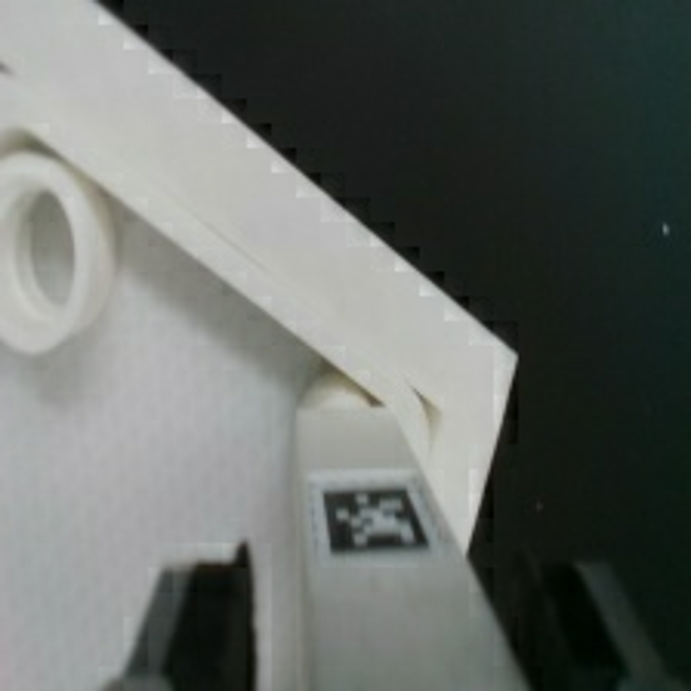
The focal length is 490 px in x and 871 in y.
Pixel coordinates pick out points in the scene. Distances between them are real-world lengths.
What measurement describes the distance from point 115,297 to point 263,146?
0.066 meters

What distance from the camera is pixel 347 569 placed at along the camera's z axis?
9.5 centimetres

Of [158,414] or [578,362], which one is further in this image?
[578,362]

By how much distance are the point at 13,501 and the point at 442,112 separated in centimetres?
17.5

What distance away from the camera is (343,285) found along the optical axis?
0.158m

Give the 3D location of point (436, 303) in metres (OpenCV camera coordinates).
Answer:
(0.029, -0.007, 0.162)

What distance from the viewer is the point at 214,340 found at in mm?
179

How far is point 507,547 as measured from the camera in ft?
0.662

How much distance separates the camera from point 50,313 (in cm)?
16.8

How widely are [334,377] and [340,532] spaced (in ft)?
0.224

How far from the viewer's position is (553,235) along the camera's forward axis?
194 millimetres

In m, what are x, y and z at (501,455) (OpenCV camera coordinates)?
(0.061, 0.026, 0.198)

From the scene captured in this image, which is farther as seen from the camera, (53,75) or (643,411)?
(643,411)

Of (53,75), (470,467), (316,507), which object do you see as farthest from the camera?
(470,467)

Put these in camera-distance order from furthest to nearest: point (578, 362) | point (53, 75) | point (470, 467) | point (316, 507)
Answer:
point (578, 362) → point (470, 467) → point (53, 75) → point (316, 507)

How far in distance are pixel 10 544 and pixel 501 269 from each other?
0.191 metres

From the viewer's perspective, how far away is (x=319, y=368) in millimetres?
185

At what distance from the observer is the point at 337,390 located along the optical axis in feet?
0.546

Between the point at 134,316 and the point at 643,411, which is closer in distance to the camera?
the point at 134,316

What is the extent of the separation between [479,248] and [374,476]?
0.293 feet

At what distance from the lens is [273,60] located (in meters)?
0.175

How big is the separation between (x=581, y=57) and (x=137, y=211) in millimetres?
165

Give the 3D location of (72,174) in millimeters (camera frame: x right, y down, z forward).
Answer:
(-87, -29, 153)
